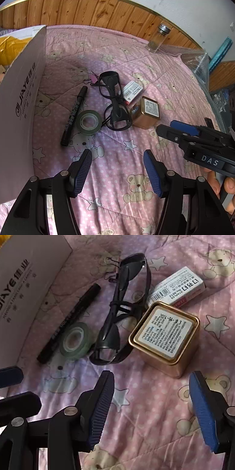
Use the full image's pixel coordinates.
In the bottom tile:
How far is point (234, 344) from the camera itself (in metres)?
0.162

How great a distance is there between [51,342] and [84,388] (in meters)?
0.081

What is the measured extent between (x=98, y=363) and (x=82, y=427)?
124 millimetres

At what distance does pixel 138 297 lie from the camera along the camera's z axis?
22.3cm

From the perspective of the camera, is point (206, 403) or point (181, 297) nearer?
point (206, 403)

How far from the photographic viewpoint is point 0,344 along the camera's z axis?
0.237 meters

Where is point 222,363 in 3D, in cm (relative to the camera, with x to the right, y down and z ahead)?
(10.1, 1.3, 16.2)

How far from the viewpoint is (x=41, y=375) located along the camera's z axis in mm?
241

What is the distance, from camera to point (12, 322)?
25.1 cm

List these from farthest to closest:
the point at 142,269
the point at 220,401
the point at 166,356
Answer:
the point at 142,269 → the point at 166,356 → the point at 220,401

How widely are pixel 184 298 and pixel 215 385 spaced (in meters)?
0.099

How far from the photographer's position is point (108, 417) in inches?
7.41

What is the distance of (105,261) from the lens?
0.279 meters

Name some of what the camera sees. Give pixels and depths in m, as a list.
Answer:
- black marker [70,321]: 0.246 m
- gold tin [167,334]: 0.145 m
- white cardboard box [10,305]: 0.240 m

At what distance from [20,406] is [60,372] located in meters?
0.112

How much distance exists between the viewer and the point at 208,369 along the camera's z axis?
0.544 feet

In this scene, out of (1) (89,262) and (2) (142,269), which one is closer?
(2) (142,269)

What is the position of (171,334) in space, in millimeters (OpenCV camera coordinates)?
(43, -14, 144)
